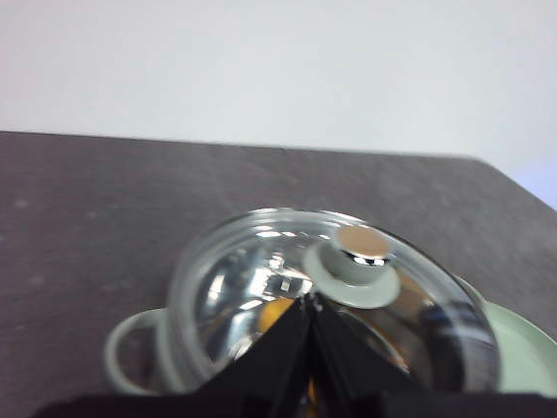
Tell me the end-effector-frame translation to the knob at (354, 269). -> Right 2.8 cm, then down 6.0 cm, then forward 14.1 cm.
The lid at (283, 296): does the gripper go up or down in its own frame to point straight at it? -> Down.
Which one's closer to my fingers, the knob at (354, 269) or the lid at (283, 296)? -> The knob.
